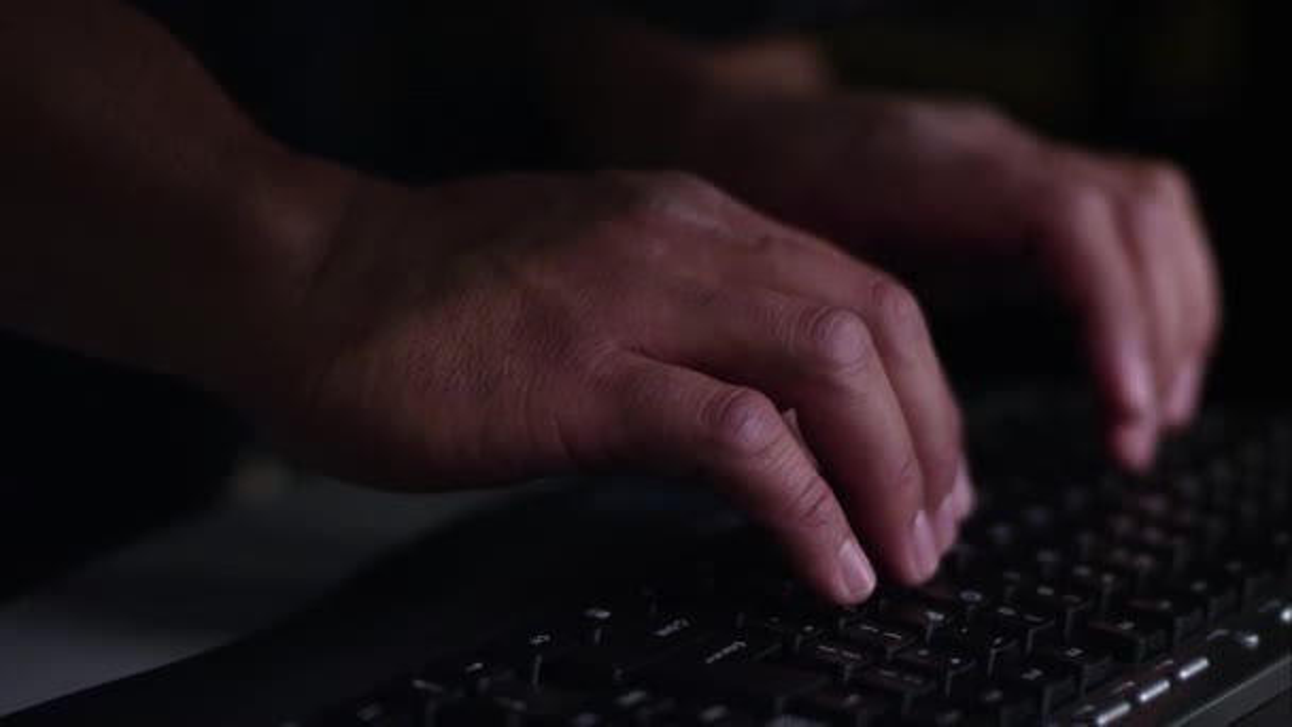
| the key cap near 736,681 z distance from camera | 0.48 metres. |
